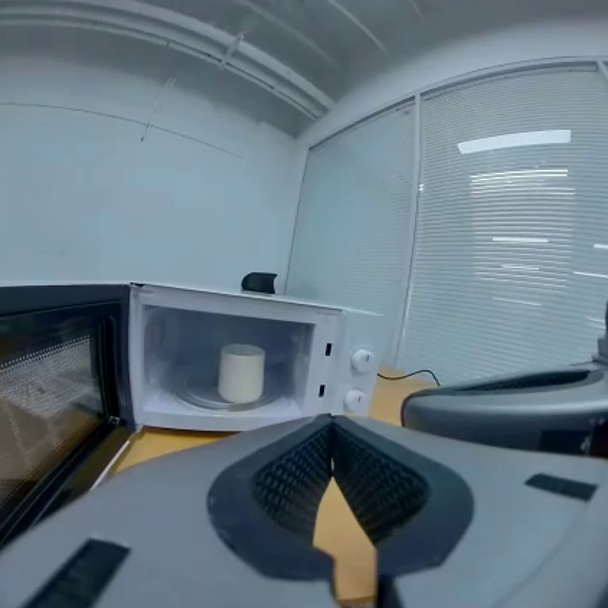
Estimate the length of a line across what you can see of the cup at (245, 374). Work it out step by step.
Real size ≈ 8.3 cm
Opposite edges: (219, 374), (264, 374)
Apparent size = 264 − 219 = 45 px
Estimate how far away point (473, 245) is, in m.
0.855
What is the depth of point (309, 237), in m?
1.785
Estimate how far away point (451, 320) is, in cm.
91.4
